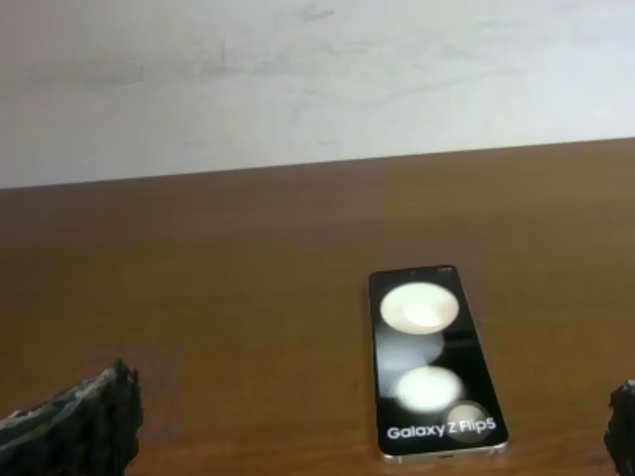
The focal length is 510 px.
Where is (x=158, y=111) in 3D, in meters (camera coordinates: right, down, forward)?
(-0.182, -0.147, 0.617)

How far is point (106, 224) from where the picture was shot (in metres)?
0.564

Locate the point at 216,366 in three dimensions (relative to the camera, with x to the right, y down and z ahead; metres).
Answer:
(-0.066, 0.086, 0.358)

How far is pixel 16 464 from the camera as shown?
2.83 inches

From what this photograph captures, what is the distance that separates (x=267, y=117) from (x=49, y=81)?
0.243m

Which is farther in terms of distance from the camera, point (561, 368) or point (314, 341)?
point (314, 341)

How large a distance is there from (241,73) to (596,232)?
40.8cm

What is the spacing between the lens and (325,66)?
0.572 meters

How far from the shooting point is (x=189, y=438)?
0.311m

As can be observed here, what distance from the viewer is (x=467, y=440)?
0.881 feet

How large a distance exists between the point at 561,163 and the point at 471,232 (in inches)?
7.21

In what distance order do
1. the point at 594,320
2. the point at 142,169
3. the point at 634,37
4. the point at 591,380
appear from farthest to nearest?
the point at 142,169, the point at 634,37, the point at 594,320, the point at 591,380

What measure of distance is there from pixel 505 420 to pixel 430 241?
0.641 feet

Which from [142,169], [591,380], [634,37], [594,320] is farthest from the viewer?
[142,169]

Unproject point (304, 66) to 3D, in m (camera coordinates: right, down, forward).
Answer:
(-0.013, -0.191, 0.574)

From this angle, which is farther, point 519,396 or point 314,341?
point 314,341

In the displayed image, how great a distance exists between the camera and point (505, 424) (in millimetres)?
279

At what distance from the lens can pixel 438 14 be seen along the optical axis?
0.531 metres

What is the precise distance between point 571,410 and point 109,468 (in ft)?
0.877

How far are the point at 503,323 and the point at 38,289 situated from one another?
1.277 feet

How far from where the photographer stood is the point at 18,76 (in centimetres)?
61.0

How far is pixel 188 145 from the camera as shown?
637 millimetres

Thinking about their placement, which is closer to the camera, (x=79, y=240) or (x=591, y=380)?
(x=591, y=380)
